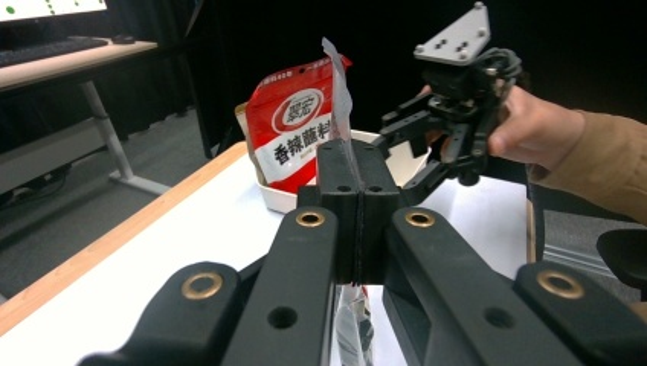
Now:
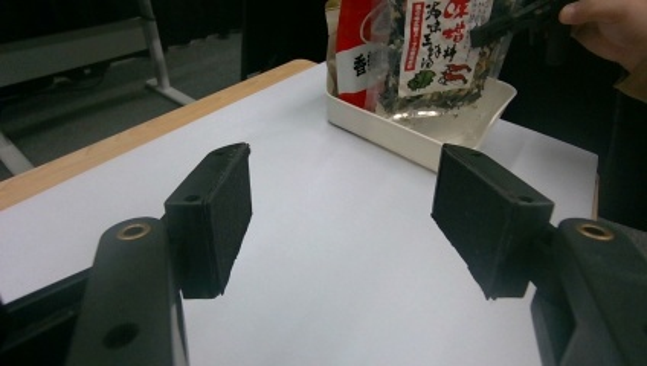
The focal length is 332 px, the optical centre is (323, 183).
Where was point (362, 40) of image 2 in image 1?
[277, 132]
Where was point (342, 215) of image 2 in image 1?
hidden
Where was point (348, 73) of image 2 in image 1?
[272, 164]
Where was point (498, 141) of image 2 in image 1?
hidden
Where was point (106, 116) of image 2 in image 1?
[71, 219]
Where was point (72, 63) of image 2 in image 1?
[29, 175]
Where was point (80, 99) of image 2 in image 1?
[43, 207]
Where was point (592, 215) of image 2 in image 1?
[527, 251]
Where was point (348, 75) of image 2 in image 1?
[272, 165]
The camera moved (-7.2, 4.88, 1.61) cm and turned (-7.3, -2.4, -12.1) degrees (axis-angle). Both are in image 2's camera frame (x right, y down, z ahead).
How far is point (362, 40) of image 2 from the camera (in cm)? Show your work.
Match in image 1: (277, 132)
Lens distortion: small
Corrected for the turn = (277, 132) rotated by (7.3, 2.4, 12.1) degrees = (306, 81)
Parallax in x = 306 - 362 = -56 px
Pixels from centre = 306 - 323 = -17 px
Depth = (focal length · move right - pixels from centre · move ahead) / parallax = (332 · (-7.2) - (-17) · 1.61) / (-56) = (-2390.4 - (-27.37)) / (-56) = -2363.03 / (-56) = 42.2 cm
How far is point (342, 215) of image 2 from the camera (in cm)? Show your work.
Match in image 1: hidden, so can't triangulate
Depth ≈ 36.3 cm
